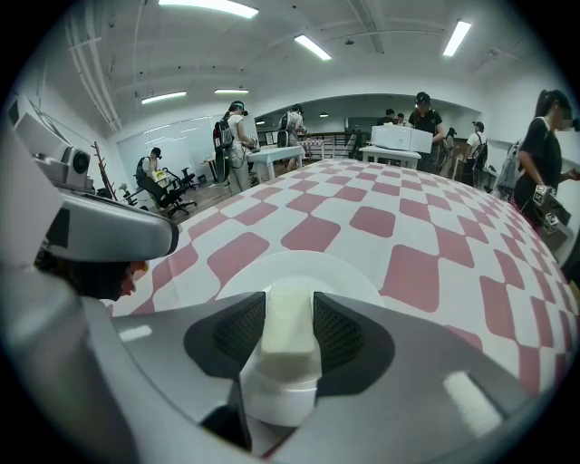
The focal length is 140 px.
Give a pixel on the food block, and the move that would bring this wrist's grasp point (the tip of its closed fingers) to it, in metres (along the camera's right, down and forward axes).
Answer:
(287, 322), offset (0.005, 0.015, -0.019)

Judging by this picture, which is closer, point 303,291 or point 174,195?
point 303,291

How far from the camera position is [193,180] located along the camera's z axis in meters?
4.136

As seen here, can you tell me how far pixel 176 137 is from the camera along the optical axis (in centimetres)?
320.2

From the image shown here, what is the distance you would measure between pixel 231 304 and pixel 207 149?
5.746 m

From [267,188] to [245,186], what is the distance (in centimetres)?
180.9

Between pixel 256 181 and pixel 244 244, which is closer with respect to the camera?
pixel 244 244

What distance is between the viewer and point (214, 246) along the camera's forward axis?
7.93 inches

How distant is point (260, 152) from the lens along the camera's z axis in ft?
5.891

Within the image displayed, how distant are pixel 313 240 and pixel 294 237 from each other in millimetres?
27

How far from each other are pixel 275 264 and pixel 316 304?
0.073 metres

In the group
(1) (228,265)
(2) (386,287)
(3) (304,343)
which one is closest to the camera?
(3) (304,343)

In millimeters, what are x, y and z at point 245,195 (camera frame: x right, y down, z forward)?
(-129, -93, 375)

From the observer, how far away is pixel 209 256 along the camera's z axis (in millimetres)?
185

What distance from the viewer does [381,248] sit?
156 millimetres

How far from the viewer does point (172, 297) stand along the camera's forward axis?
5.03 inches

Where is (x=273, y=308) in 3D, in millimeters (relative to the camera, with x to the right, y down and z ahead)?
(-13, 60, 93)

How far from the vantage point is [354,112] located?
140.09 inches
